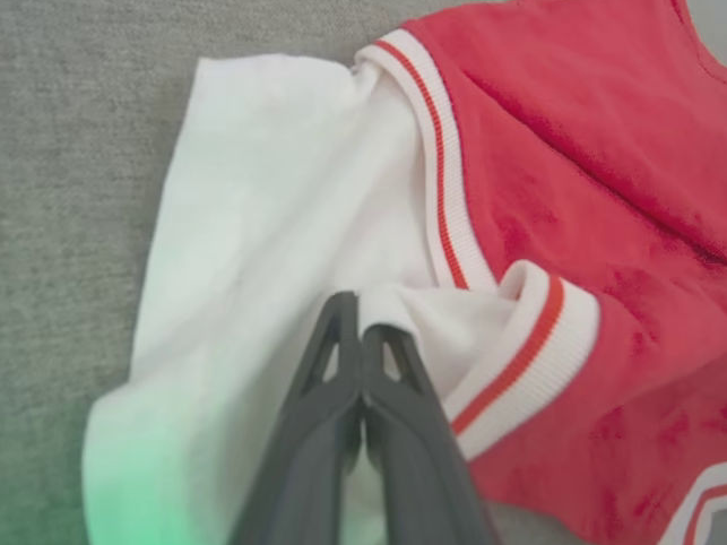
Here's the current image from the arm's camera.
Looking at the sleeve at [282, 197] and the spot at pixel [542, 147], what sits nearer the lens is the sleeve at [282, 197].
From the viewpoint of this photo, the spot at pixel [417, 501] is 7 cm away.
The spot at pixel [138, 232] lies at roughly 10 cm from the camera.
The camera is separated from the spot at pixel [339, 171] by 12 cm.
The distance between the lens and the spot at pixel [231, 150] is 11 cm.
